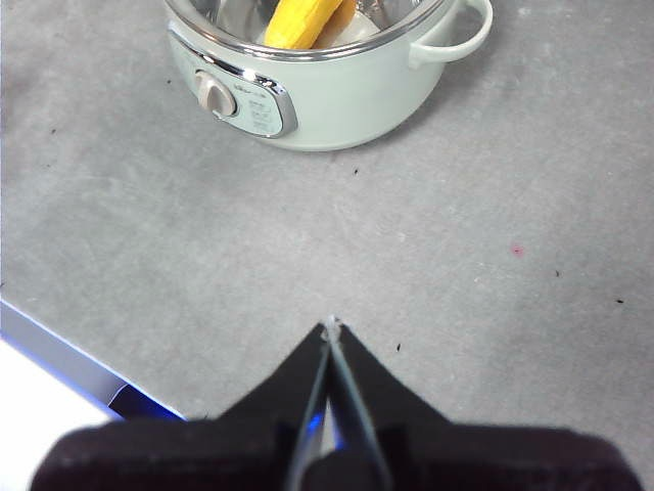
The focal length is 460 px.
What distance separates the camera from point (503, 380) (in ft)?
1.194

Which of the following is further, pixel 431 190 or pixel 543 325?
pixel 431 190

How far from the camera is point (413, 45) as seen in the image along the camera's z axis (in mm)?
329

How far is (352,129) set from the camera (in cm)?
39.0

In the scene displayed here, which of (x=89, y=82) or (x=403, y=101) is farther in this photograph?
(x=89, y=82)

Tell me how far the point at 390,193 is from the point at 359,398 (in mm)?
347

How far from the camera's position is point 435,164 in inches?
16.94

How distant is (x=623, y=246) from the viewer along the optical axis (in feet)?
1.300

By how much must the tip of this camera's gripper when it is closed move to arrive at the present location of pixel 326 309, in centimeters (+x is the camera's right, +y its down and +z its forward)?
(-0.8, 2.6, 26.6)

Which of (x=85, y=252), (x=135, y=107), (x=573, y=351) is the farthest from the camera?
(x=135, y=107)

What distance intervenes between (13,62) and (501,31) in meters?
0.512

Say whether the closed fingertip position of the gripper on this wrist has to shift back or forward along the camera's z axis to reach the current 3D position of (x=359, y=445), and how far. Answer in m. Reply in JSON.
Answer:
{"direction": "back", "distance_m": 0.038}

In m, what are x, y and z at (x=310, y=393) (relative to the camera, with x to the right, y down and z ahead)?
(-0.005, 0.029, 0.088)

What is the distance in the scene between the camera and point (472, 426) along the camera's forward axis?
5.9cm

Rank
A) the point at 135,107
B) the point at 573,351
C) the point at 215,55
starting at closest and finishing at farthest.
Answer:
1. the point at 215,55
2. the point at 573,351
3. the point at 135,107

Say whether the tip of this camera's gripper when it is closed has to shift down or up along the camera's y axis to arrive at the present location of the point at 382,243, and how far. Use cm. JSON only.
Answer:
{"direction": "up", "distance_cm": 3.0}

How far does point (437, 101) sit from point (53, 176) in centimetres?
37.6

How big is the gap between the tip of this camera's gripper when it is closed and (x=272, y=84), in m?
0.257

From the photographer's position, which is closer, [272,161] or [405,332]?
[405,332]

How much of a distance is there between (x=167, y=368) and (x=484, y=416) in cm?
25.5

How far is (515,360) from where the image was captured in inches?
14.50

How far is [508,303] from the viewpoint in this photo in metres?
0.384

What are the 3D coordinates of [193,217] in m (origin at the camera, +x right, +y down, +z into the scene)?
(-0.130, -0.024, 0.422)

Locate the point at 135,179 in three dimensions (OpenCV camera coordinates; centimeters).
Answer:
(-18.8, -6.1, 43.6)

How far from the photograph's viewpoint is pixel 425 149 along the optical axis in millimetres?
436

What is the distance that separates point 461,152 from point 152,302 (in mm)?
309

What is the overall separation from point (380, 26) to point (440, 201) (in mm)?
183
